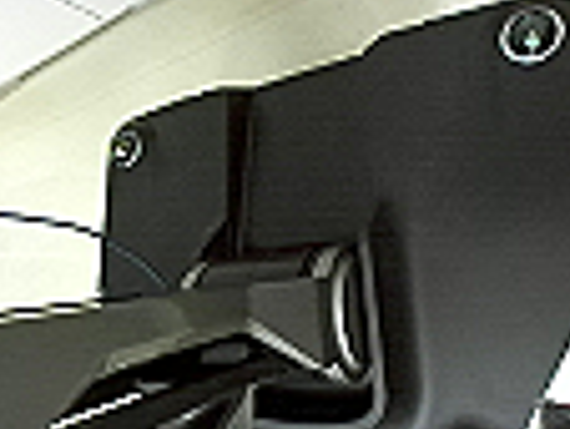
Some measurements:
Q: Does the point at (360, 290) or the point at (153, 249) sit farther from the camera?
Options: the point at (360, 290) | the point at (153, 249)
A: the point at (153, 249)
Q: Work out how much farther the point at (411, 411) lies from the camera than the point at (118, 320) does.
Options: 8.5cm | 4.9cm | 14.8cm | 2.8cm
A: 14.8cm
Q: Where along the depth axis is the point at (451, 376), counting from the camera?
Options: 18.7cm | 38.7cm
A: 38.7cm
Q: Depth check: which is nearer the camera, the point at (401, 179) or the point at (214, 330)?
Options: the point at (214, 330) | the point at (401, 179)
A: the point at (214, 330)
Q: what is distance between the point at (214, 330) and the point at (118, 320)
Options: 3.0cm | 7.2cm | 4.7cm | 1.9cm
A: 7.2cm
